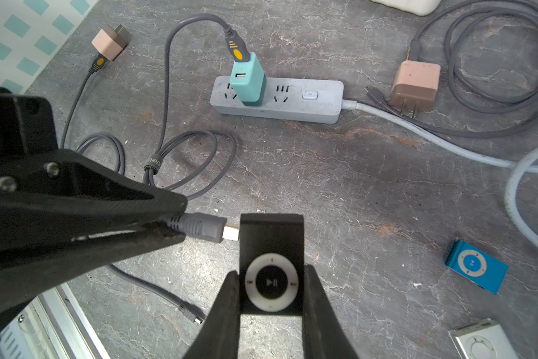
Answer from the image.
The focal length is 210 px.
Can you tell how far the brushed silver player located at (477, 343) is from the camera? (in cm)
Answer: Somewhere near 18.5 centimetres.
Which has the larger depth value, the grey moulded plug located at (203, 229) or the pale oblong power strip located at (294, 102)?
Answer: The pale oblong power strip is further.
In this picture, how far from the camera is the glossy blue player located at (476, 266)? (in cm)
Answer: Estimated at 19.6 centimetres.
How wide must the gripper open to fit around the glossy blue player located at (476, 266)? (in cm)
Answer: 2.9 centimetres or so.
